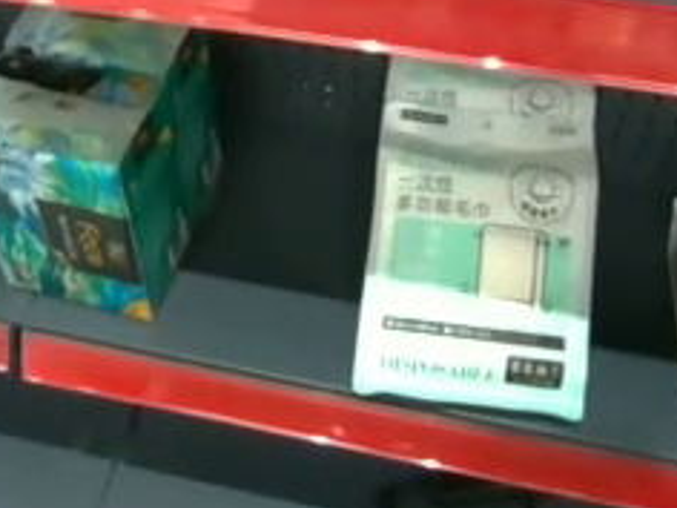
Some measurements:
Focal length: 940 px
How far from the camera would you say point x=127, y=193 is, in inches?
~25.0 inches
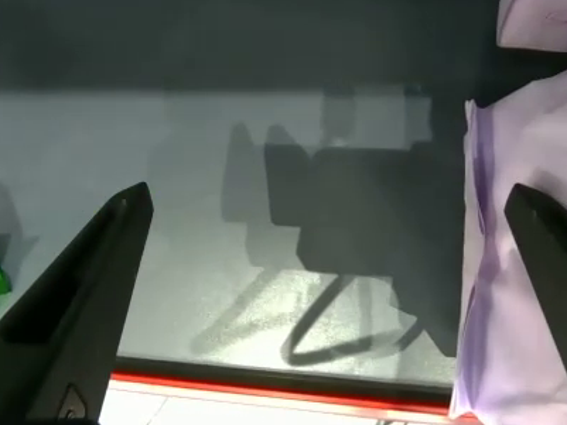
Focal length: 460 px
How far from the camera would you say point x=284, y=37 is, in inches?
~8.5 inches
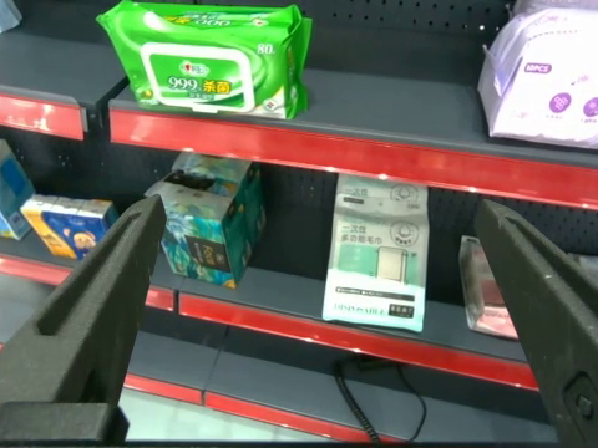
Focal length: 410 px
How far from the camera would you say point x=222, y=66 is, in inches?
~15.8 inches
